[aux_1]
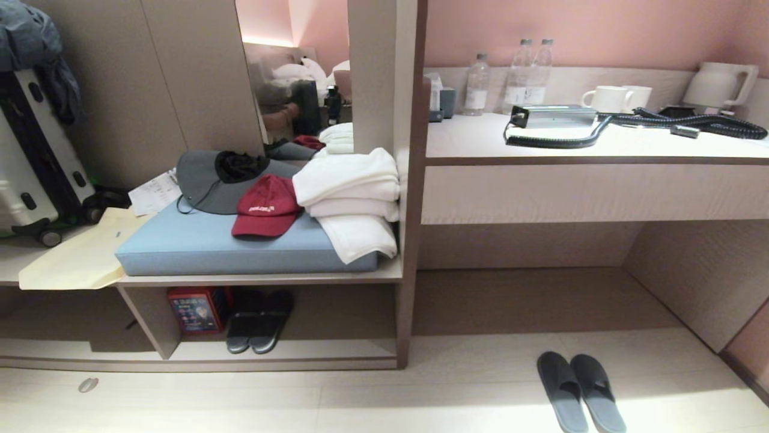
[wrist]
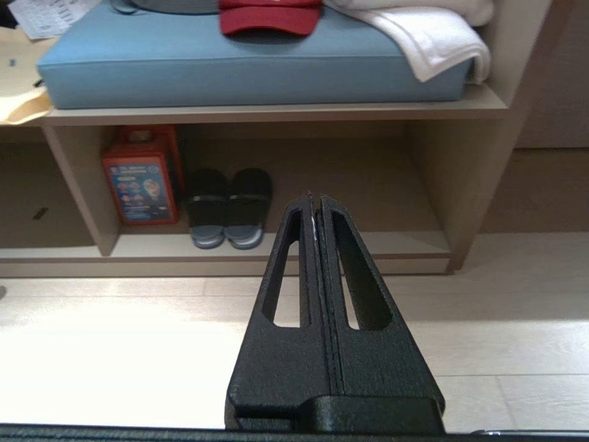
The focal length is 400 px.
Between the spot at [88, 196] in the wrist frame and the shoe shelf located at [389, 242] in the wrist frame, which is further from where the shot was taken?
shoe shelf located at [389, 242] in the wrist frame
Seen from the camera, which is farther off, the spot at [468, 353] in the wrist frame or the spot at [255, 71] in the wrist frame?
spot at [468, 353] in the wrist frame
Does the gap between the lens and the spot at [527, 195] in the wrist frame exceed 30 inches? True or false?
True.
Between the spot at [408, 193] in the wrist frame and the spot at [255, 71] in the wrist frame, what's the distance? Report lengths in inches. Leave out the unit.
23.0
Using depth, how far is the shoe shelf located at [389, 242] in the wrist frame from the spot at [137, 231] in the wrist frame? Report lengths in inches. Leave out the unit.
23.8
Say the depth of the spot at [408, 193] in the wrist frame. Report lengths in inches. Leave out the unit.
42.4
